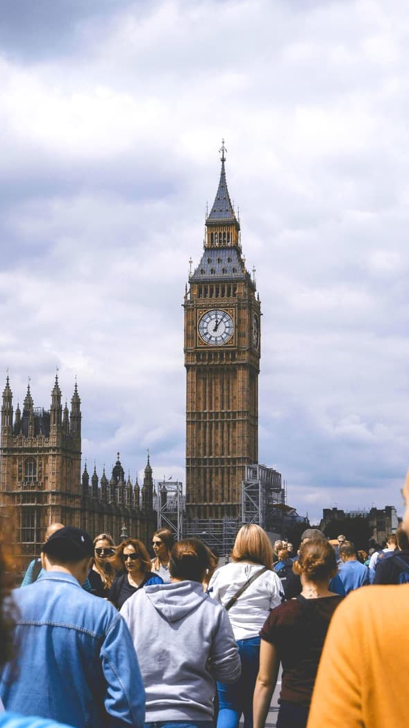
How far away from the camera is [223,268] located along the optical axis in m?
72.0

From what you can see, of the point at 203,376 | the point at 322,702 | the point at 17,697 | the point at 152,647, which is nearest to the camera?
the point at 322,702

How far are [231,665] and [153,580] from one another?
6.92 ft

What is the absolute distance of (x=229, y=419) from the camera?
70.4 meters

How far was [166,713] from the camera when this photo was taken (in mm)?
4123

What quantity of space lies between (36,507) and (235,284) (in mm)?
22852

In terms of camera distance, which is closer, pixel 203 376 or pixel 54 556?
pixel 54 556

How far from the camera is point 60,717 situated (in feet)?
11.1

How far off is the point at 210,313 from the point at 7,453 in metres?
19.1

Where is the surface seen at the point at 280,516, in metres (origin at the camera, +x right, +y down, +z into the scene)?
(5.45, 10.86, 70.19)

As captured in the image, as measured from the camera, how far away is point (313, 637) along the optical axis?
4.25 m

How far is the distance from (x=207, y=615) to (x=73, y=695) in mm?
1026

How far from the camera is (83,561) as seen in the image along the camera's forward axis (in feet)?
12.3

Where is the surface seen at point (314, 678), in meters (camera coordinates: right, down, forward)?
(0.47, 1.34, 4.18)

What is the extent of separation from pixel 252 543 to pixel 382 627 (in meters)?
4.48

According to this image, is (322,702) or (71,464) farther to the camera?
(71,464)

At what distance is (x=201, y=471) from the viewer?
2731 inches

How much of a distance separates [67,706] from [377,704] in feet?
6.51

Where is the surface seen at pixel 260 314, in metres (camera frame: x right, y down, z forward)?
(4.19, -3.71, 74.45)

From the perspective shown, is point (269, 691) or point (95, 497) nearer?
point (269, 691)

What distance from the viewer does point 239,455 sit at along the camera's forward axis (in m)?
69.2

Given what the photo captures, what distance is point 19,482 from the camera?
189 ft

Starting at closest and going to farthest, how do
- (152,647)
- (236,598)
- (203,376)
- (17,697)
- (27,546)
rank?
(17,697) → (152,647) → (236,598) → (27,546) → (203,376)
